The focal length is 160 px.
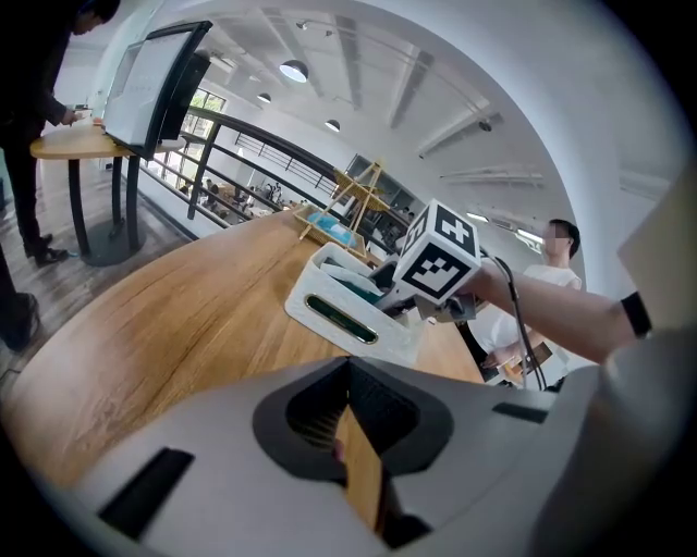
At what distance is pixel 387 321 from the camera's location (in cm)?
23.0

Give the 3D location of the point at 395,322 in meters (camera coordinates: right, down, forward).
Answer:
(0.069, 0.067, 0.229)

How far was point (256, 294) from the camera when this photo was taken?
0.812ft

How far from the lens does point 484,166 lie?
297.4cm

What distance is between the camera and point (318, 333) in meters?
0.259

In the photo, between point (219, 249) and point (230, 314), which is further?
point (219, 249)

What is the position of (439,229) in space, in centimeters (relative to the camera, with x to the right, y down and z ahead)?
(8.9, -4.7, 14.6)

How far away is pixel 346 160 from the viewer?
492.9 centimetres

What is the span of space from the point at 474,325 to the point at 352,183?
41.27 inches

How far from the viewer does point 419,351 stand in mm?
401

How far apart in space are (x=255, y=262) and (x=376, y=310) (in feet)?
0.801

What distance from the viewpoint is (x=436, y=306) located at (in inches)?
7.97

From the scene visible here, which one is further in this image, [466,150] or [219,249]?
[466,150]

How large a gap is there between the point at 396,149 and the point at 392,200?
1.757m

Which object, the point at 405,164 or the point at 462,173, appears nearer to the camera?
the point at 462,173

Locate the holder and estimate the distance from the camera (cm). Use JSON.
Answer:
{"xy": [342, 321], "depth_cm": 24.0}

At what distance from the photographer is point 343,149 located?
185.68 inches

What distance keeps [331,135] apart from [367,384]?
21.297 ft
